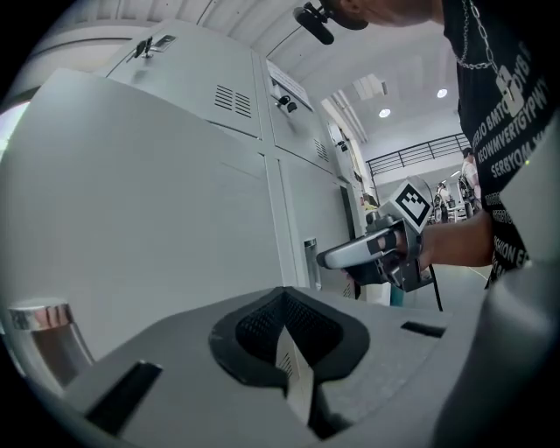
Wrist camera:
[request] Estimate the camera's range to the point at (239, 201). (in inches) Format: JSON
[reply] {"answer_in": 6.0}
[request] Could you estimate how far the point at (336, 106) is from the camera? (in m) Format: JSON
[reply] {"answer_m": 3.431}
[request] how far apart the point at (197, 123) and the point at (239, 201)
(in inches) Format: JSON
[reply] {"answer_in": 4.5}
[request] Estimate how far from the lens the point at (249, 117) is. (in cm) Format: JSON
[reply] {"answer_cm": 19.2}
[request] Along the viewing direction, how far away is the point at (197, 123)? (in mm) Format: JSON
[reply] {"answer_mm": 124}
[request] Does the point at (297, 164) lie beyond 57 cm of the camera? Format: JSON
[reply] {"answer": false}
